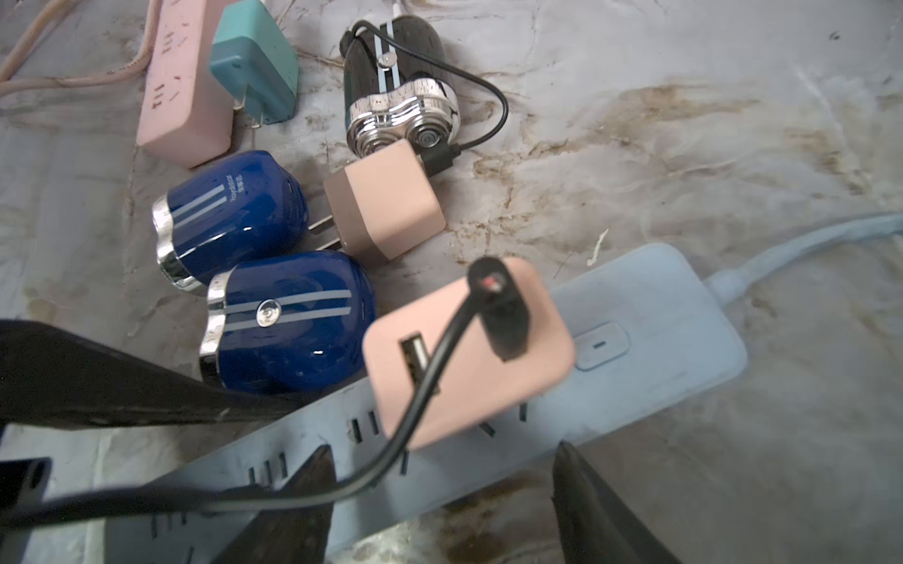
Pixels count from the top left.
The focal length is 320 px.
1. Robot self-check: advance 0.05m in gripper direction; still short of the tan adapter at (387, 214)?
Yes.
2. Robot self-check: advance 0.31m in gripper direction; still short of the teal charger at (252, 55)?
No.
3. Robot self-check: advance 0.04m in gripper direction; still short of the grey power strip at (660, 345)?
No.
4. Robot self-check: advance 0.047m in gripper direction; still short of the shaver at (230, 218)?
Yes.
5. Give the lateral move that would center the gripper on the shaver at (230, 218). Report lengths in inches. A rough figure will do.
Left 4in.
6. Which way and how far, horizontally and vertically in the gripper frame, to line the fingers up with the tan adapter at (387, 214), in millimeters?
Left 25mm, up 52mm.
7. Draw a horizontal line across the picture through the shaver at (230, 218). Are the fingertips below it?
Yes.
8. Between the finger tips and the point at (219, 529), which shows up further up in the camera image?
The finger tips.
